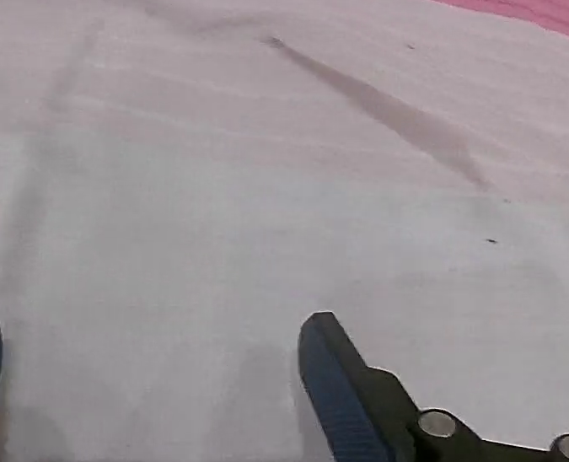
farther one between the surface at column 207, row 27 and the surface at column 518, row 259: The surface at column 207, row 27
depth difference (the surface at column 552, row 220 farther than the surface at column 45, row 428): 6.4 centimetres
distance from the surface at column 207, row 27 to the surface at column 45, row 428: 15.8 centimetres
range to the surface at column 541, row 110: 21.4 centimetres
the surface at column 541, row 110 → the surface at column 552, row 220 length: 6.2 centimetres
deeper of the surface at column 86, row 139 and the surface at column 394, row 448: The surface at column 86, row 139
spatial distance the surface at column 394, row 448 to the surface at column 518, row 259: 11.1 centimetres
